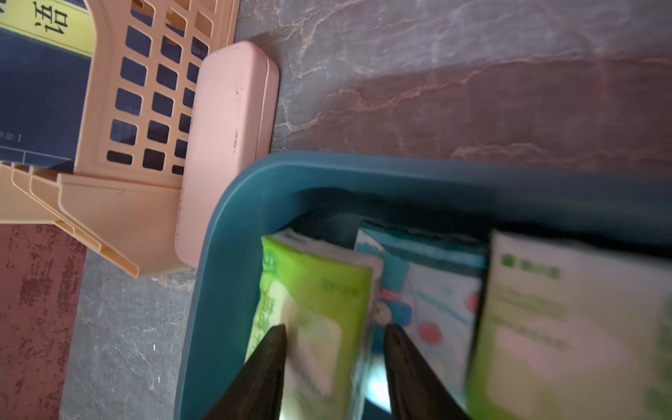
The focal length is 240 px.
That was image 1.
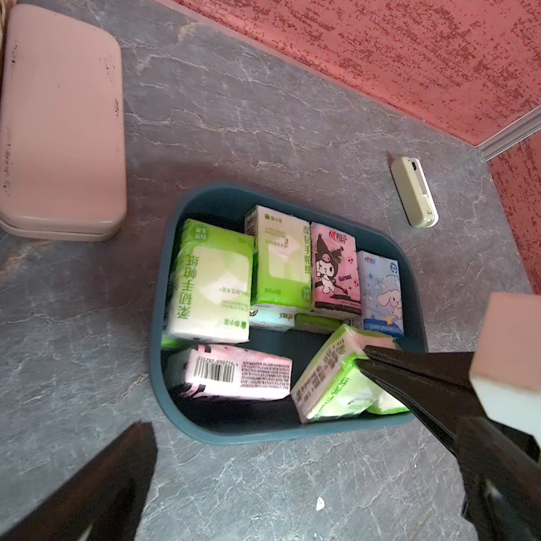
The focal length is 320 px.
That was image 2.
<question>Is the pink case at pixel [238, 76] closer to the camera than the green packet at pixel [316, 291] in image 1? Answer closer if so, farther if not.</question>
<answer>Farther.</answer>
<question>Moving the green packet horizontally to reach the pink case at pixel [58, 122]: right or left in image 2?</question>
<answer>Left.</answer>
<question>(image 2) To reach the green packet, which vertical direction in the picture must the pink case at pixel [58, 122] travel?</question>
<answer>Down.</answer>
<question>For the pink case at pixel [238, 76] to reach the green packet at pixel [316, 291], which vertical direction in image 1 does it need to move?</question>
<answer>Down.</answer>
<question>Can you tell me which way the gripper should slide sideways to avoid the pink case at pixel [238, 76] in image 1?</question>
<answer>Right.</answer>
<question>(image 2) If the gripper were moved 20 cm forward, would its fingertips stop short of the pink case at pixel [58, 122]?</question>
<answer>No.</answer>
